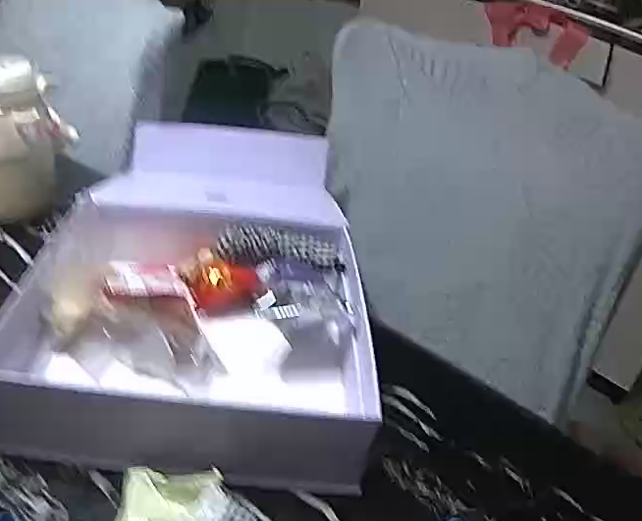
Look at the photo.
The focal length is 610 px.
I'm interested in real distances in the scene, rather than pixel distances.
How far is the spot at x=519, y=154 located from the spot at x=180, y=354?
0.469 metres.
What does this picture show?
An open, pale purple box holding several small packaged items sits on a black surface with white streaks, with grey fabric-covered chair backs behind it.
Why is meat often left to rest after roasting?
Resting lets the juices settle back through the meat, so less is lost when it is carved.
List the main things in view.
In view are an open lavender box, red and clear packets, a black-and-white patterned item, a pale green packet, a cream-coloured container and grey-covered chairs.
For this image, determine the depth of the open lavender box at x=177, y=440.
0.302 metres.
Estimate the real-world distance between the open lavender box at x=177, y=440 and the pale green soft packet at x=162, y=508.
0.038 metres.
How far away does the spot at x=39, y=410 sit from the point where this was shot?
0.288 metres.
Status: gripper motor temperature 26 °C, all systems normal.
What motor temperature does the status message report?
The gripper motor temperature is reported as 26 °C.
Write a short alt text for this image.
An open box of assorted small packets on a dark, marble-patterned table.
